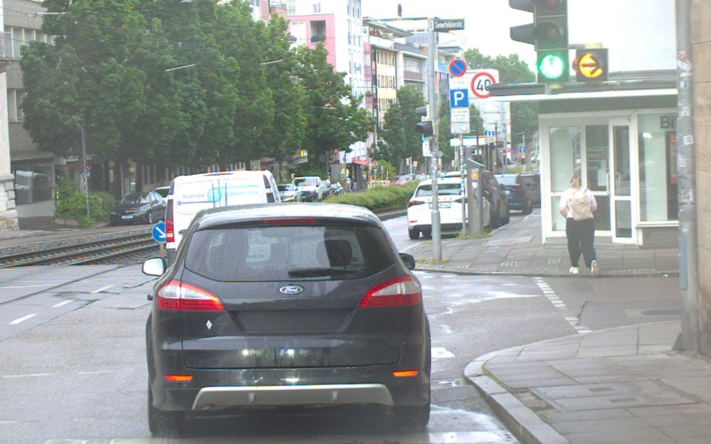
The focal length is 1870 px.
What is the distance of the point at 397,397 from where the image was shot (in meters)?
10.9

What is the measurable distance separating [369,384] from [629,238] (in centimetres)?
2177

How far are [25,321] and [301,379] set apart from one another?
1453cm

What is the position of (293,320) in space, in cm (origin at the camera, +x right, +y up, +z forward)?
(-36, -57, 1082)

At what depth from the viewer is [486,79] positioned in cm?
4039

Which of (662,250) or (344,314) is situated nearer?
(344,314)

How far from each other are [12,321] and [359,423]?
47.7 ft

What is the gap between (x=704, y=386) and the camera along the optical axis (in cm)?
1305

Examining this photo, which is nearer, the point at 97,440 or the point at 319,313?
the point at 319,313

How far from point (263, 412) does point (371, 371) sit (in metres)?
0.67

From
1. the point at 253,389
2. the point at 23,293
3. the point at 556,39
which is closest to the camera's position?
the point at 253,389

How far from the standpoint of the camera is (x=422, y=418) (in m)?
10.9

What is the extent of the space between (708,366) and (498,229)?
27.3 metres

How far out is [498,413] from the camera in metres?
12.8

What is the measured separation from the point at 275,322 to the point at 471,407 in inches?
110

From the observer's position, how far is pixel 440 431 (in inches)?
446

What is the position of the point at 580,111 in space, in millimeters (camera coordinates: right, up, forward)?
(3940, 1925, 32870)

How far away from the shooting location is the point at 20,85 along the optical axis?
242ft

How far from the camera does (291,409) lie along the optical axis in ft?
35.7

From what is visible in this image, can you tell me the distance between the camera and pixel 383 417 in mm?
10900

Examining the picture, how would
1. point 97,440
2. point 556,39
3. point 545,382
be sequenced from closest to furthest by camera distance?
point 97,440 < point 545,382 < point 556,39

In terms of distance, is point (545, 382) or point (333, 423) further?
point (545, 382)

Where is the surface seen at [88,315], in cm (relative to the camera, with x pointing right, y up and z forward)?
(-365, -128, 2546)
